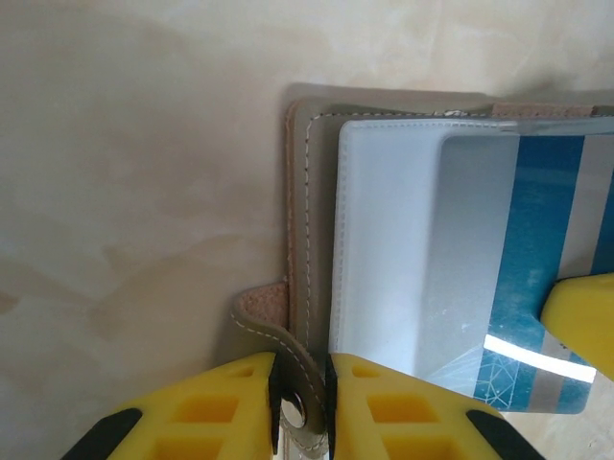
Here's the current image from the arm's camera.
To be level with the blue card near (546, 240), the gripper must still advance 23 mm.
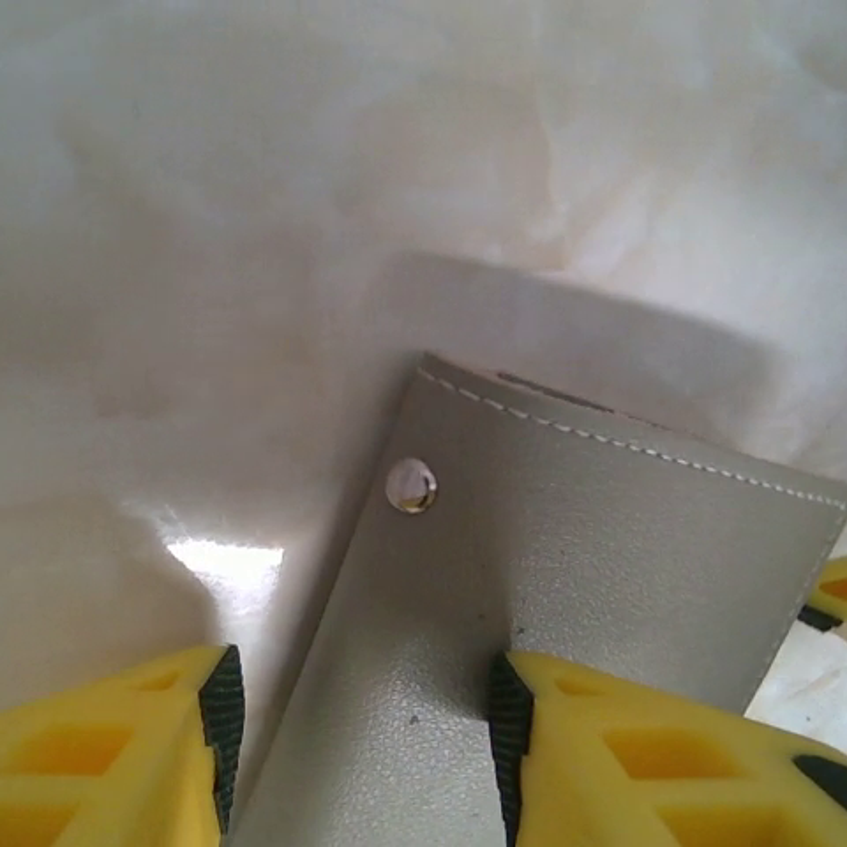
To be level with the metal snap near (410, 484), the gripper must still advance 6 mm.
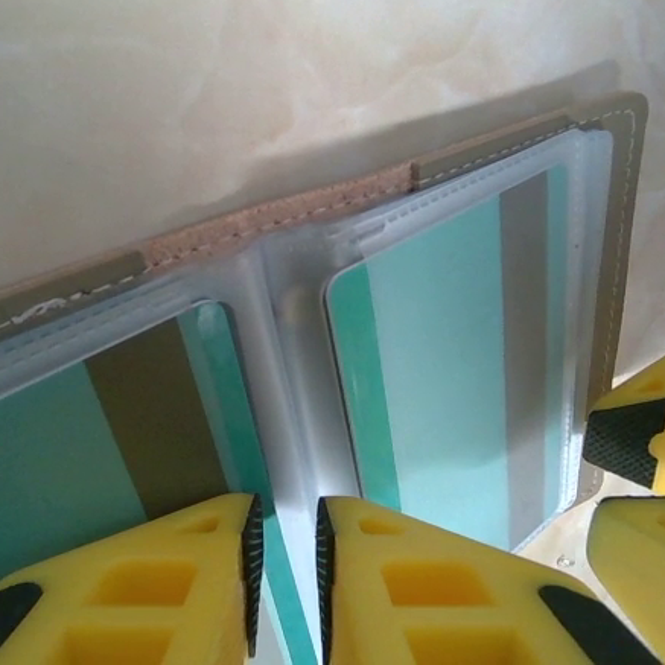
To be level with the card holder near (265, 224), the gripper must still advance 15 mm.
